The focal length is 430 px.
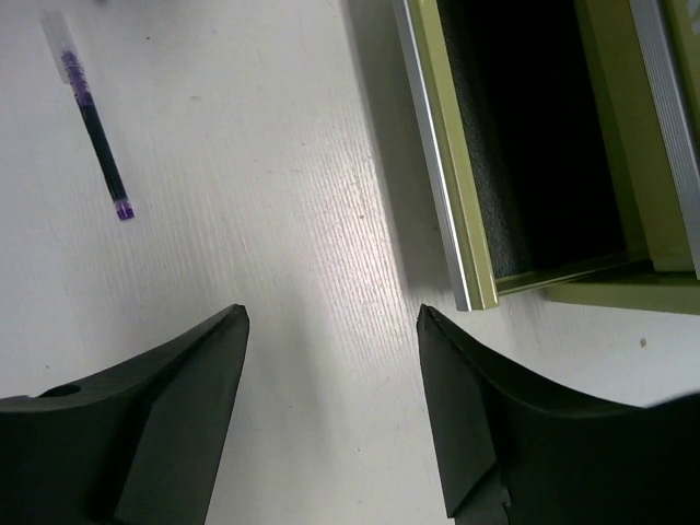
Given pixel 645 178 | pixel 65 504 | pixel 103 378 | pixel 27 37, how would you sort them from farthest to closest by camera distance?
pixel 27 37 → pixel 645 178 → pixel 103 378 → pixel 65 504

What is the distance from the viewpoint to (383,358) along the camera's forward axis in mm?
301

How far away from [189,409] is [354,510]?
0.243m

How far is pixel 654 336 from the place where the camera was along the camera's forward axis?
1.074 ft

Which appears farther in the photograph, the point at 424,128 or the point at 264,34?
the point at 264,34

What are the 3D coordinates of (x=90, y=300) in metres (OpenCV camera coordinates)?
(-0.170, 0.020, 0.277)

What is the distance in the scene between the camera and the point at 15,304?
0.272 m

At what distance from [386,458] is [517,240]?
178 mm

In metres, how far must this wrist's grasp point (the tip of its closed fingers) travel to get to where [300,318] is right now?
0.148

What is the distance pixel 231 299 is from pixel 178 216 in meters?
0.066

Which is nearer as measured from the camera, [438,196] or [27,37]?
[438,196]

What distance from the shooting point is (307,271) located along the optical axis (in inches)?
11.62

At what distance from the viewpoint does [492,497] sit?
0.251 feet

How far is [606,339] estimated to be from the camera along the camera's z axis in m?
0.322

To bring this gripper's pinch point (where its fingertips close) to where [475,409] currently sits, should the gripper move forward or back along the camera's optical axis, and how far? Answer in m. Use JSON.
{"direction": "back", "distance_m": 0.064}

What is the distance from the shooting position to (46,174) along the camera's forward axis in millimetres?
275

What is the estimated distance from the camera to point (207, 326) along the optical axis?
0.397 ft

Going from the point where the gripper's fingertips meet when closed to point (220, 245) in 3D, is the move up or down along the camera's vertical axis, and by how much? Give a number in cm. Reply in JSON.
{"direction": "up", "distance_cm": 3.2}

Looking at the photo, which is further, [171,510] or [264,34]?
[264,34]

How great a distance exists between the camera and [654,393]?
1.070 ft

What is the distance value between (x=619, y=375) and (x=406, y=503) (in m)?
0.187

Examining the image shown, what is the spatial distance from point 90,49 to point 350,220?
0.676 feet

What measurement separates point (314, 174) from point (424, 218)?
84 millimetres

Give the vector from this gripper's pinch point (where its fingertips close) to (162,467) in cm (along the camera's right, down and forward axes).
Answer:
(-3.1, 2.3, -6.6)

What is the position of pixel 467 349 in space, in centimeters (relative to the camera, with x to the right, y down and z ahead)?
(2.8, 1.9, 10.4)

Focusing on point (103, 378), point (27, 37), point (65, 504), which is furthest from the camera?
point (27, 37)

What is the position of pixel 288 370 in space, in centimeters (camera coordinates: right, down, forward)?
(-4.2, 6.9, 29.2)
